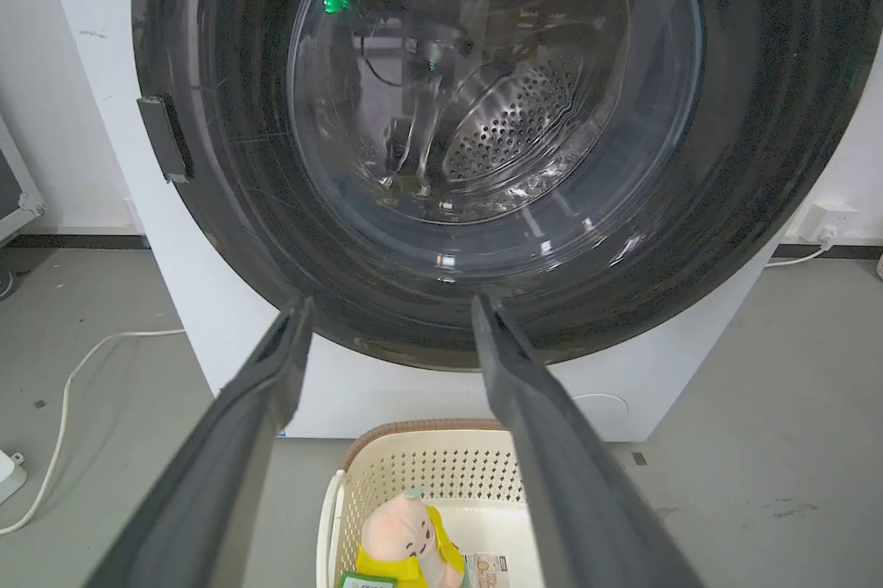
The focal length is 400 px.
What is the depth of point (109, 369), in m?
0.716
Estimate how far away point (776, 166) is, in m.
0.273
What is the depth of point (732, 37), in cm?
24.5
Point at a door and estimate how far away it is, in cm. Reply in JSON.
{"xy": [767, 203], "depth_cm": 28.7}
